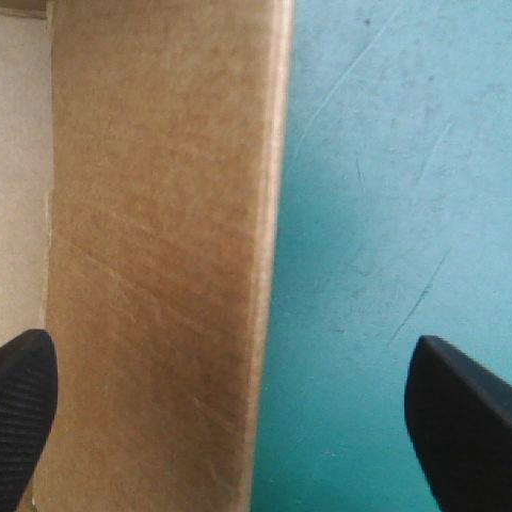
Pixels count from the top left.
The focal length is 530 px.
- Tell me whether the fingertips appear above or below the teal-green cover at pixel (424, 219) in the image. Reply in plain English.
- The fingertips appear below the teal-green cover at pixel (424, 219) in the image.
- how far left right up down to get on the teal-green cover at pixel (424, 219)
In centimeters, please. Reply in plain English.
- Adjust 7.4 cm right and 0.6 cm up.
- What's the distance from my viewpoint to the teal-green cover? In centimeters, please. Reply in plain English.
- Approximately 20.4 cm.
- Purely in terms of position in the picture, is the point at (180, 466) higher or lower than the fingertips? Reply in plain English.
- In the picture, the point at (180, 466) appears lower than the fingertips.
